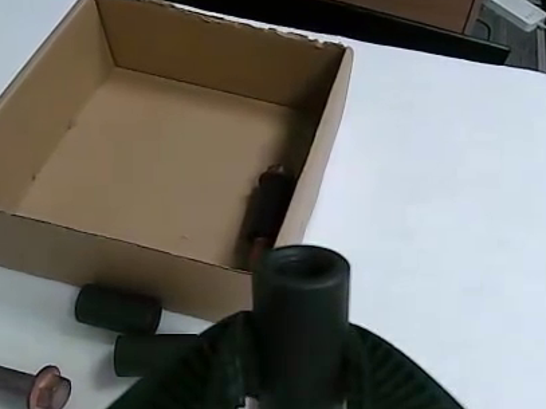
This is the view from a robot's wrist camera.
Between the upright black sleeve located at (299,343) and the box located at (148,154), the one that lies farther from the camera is the box.
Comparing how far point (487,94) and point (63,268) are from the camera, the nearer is point (63,268).
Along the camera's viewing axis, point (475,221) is 32.5 cm out.
